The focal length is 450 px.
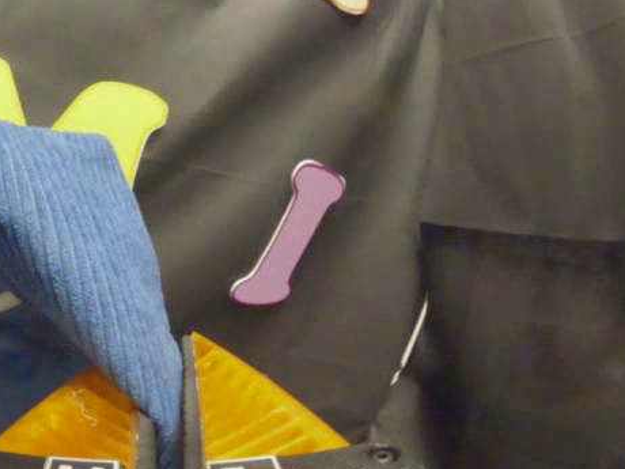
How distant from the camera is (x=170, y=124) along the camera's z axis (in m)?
0.58

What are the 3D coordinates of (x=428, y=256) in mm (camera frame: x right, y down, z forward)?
(256, 59, 931)

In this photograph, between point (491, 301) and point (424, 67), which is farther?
point (424, 67)

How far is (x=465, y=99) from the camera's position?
0.88 m

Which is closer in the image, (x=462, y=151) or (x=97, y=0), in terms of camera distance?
(x=97, y=0)

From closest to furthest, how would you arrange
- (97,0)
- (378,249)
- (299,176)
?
(97,0) → (299,176) → (378,249)

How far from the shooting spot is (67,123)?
0.48 metres

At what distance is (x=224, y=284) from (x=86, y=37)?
0.47 meters

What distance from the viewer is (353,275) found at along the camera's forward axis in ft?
2.75

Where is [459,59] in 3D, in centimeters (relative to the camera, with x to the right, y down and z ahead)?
(37.2, -42.4, 90.1)

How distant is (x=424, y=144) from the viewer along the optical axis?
2.991 ft

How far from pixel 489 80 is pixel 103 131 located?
0.77 meters

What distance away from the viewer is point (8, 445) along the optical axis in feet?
0.21

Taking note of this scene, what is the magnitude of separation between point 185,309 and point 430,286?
0.54 meters

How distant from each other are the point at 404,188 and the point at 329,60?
32.4cm

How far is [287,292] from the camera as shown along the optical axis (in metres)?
0.75

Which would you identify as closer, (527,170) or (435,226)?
(527,170)

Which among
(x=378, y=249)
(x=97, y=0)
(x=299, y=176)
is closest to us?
(x=97, y=0)

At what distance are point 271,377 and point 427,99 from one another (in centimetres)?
71.6

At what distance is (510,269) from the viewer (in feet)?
2.48

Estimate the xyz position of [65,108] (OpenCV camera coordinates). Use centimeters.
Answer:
(-32.3, -19.0, 48.9)

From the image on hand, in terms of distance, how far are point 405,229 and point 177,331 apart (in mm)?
507

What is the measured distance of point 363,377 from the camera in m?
0.90
